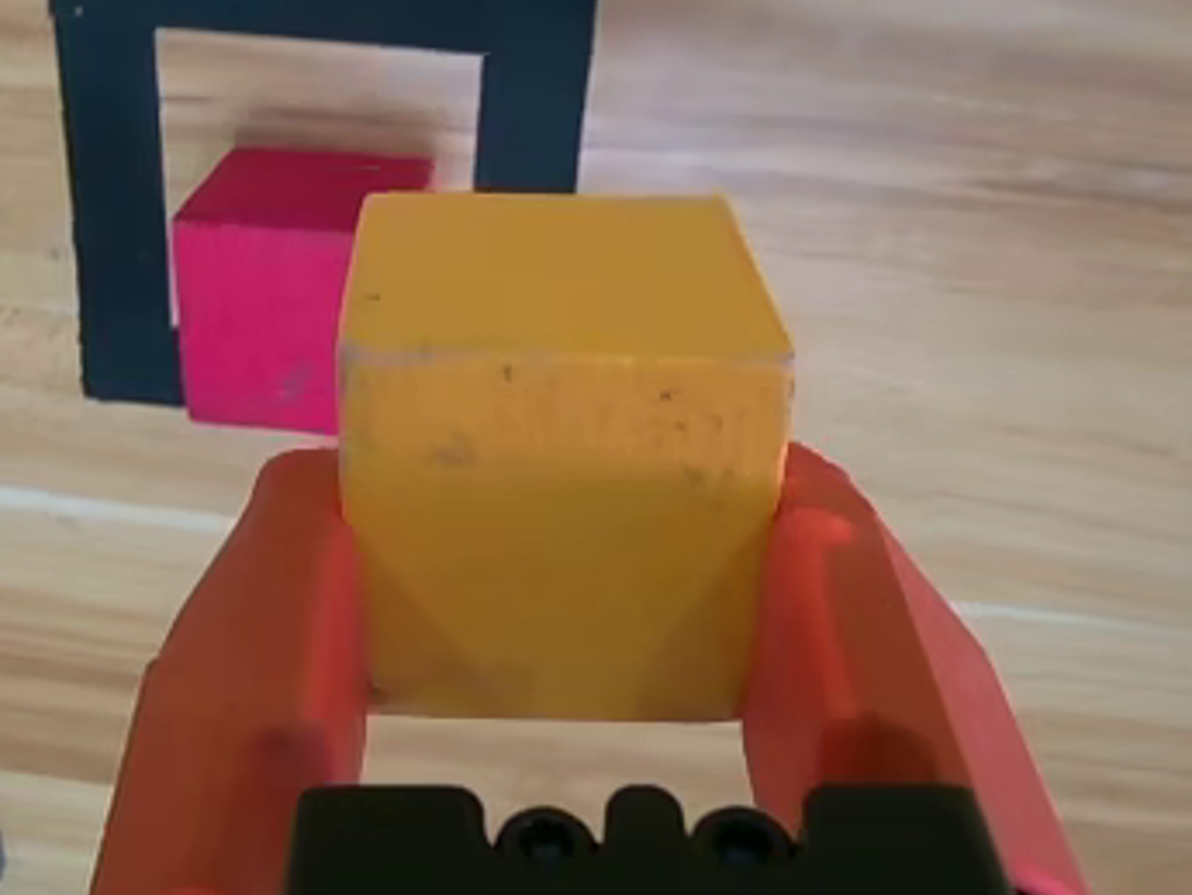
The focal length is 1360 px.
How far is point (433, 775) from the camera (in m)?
0.341
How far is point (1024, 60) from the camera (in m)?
0.240
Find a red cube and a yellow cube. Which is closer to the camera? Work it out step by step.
Red cube: at (264, 233), depth ≈ 22.6 cm
Yellow cube: at (564, 368), depth ≈ 12.2 cm
Depths: 12.2 < 22.6
Answer: yellow cube
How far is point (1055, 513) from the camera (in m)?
0.285
